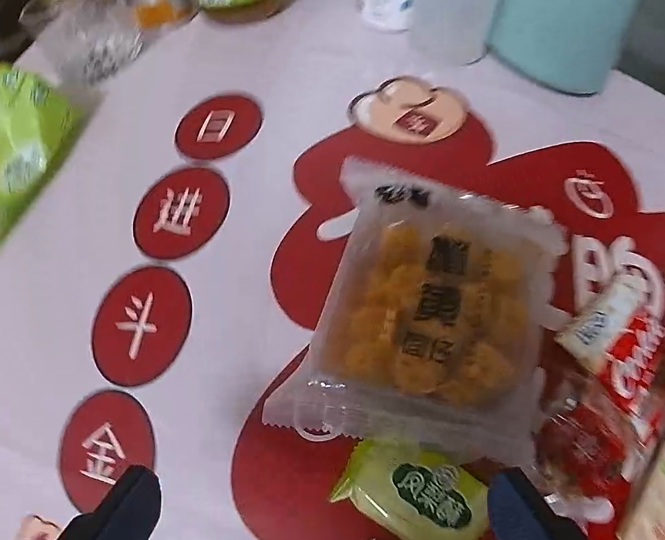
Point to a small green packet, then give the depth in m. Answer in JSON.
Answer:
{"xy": [418, 501], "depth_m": 0.147}

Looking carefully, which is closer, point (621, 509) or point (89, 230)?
point (621, 509)

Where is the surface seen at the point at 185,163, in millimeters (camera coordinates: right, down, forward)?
(-86, -67, 242)

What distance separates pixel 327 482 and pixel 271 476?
0.025 metres

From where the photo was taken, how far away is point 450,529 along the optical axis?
0.141m

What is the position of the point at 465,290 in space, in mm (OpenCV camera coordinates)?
(53, 7, 164)

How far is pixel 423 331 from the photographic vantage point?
159mm

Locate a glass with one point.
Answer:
(91, 30)

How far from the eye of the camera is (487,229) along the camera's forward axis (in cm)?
17.8

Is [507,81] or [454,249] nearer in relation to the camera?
[454,249]

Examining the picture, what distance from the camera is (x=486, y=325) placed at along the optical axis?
0.158 meters

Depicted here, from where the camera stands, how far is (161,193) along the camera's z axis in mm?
232

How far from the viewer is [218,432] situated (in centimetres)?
17.4

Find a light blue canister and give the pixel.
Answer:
(563,10)

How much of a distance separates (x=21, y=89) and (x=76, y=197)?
9.4cm

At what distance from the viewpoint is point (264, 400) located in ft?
0.592

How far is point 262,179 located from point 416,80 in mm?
137

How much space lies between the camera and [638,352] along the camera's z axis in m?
0.175

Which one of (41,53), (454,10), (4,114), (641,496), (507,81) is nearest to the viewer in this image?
(641,496)

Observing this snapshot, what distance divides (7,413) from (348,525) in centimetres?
19.0
